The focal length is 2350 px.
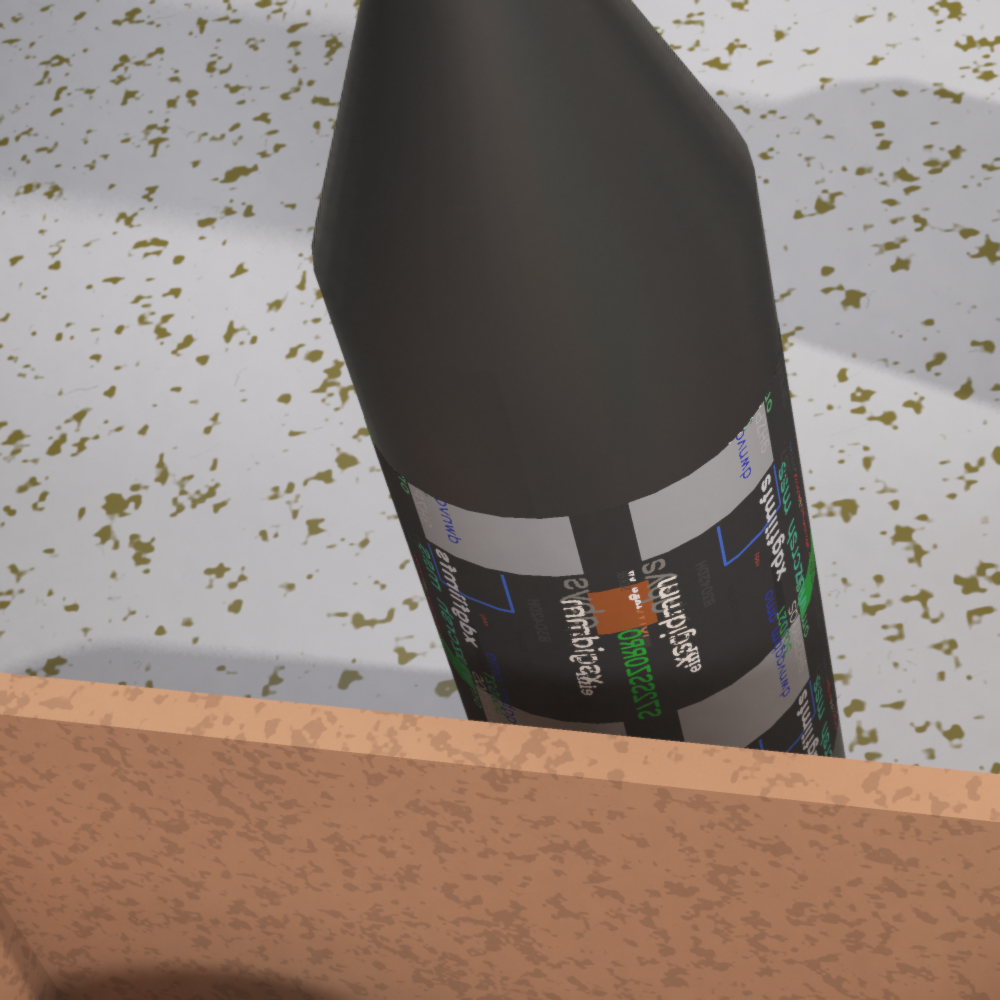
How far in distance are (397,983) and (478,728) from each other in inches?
3.45

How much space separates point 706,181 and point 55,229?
390 mm

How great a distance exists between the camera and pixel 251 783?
1.401 feet

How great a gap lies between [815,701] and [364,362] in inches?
5.20

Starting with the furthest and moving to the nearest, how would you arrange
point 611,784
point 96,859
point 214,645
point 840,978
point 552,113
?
point 214,645
point 96,859
point 840,978
point 611,784
point 552,113

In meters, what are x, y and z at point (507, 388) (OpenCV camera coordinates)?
(0.001, -0.018, 0.374)

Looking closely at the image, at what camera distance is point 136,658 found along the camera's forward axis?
59.8cm

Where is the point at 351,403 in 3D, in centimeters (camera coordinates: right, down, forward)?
(-4.1, -2.6, 64.5)

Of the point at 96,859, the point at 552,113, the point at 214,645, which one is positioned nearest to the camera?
the point at 552,113

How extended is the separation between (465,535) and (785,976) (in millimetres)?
102

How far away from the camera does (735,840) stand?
399 mm

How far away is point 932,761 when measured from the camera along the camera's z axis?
1.736ft

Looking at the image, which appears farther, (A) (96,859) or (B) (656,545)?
(A) (96,859)

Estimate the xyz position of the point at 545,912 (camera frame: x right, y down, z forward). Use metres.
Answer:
(0.008, 0.076, 0.434)

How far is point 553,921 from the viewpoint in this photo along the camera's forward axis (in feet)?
1.43

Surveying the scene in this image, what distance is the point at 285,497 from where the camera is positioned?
62.6 cm

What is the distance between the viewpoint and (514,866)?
425 mm

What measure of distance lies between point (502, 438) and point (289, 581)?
0.23 m

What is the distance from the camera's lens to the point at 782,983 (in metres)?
0.43

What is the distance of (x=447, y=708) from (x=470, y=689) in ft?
0.37

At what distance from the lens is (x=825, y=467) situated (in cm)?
59.5
